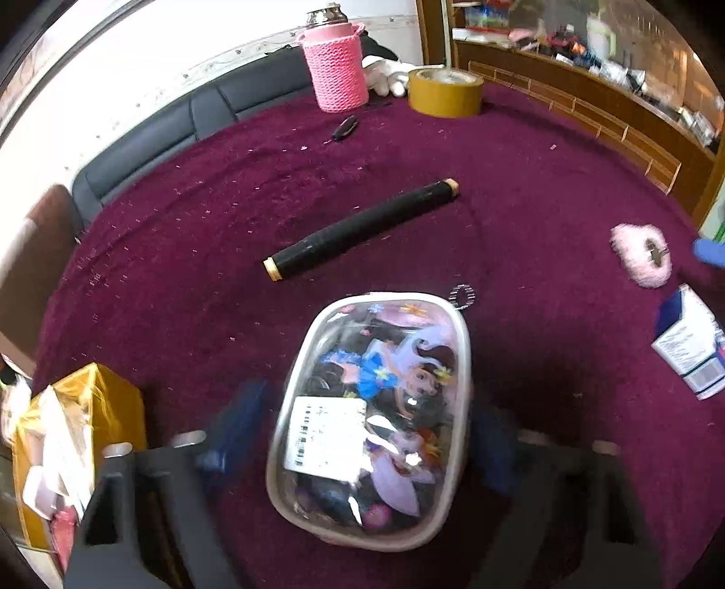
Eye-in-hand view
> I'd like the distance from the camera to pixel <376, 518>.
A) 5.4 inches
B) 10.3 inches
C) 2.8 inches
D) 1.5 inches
C)
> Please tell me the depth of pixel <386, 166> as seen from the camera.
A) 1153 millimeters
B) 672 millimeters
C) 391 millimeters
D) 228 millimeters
D)
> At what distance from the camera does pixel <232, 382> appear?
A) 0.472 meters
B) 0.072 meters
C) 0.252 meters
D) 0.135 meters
D)
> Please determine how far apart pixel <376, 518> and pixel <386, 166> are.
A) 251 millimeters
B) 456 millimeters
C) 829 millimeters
A)
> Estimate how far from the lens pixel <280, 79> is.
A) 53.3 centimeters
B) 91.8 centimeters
B)
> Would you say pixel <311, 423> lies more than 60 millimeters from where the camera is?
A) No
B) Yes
B)
